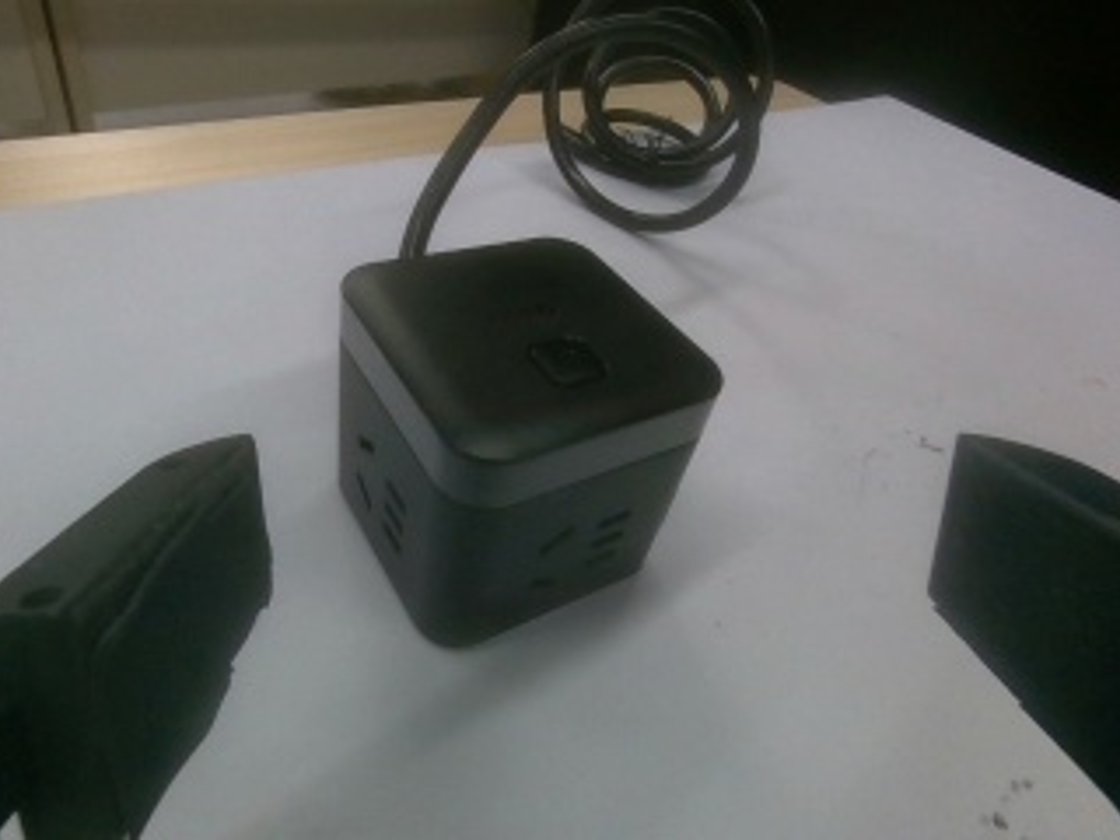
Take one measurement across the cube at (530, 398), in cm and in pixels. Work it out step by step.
True span ≈ 8.0 cm
Endpoints: (530, 243), (530, 617)
Span in pixels = 617 - 243 = 374 px
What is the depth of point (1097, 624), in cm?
6.8
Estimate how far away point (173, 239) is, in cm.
24.7
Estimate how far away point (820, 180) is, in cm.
38.3
